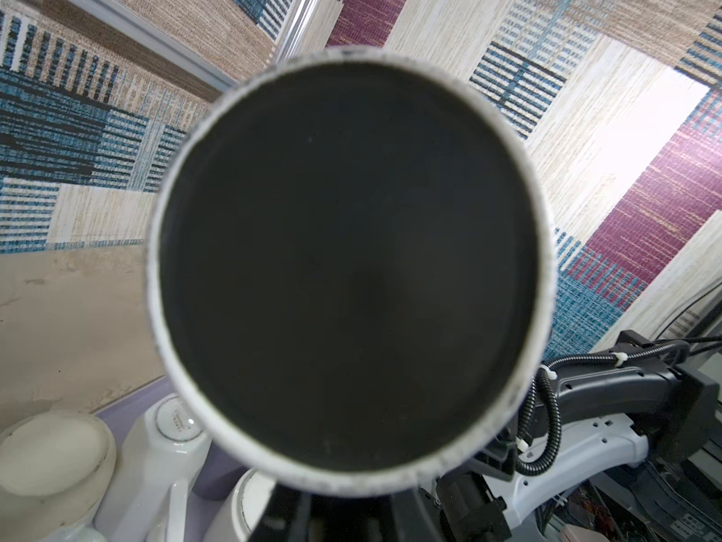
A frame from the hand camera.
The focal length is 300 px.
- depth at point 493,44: 603mm
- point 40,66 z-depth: 392mm
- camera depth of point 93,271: 520mm
